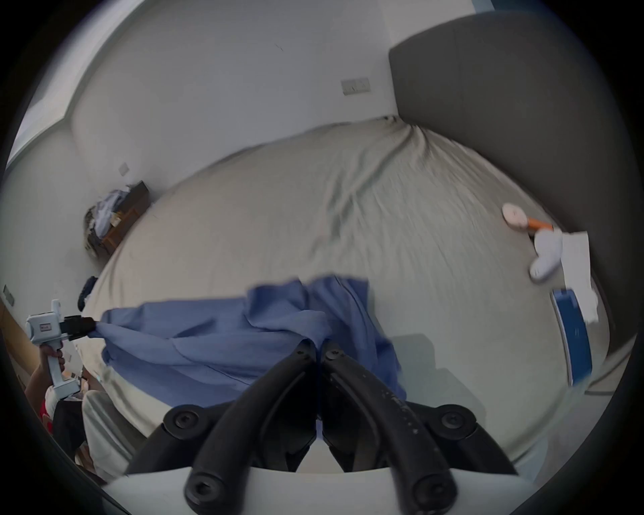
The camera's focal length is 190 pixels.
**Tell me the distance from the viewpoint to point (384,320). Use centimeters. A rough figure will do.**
20

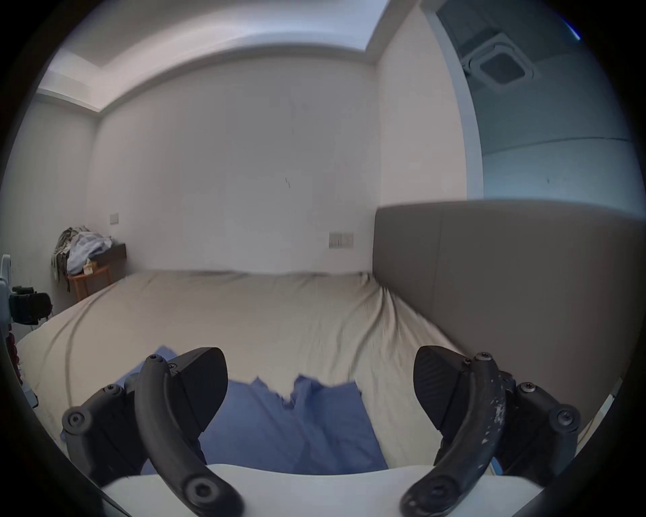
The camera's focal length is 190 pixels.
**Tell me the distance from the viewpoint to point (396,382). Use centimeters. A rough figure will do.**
42

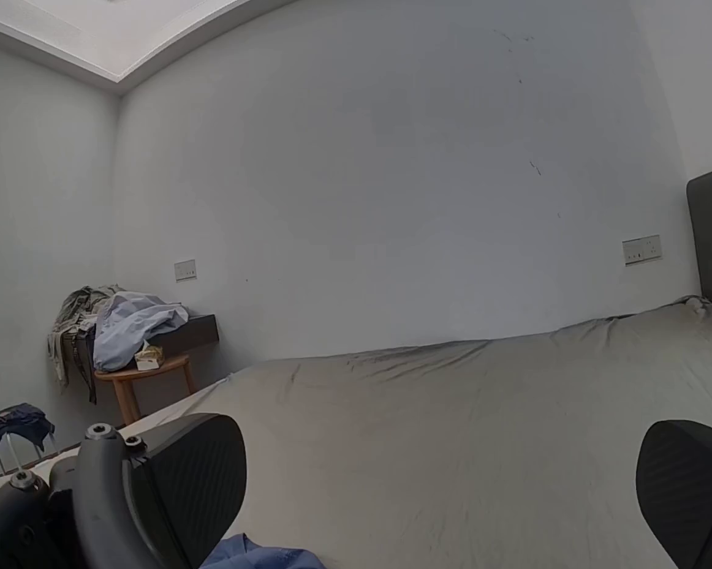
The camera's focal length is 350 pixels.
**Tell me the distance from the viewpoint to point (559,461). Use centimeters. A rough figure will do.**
44

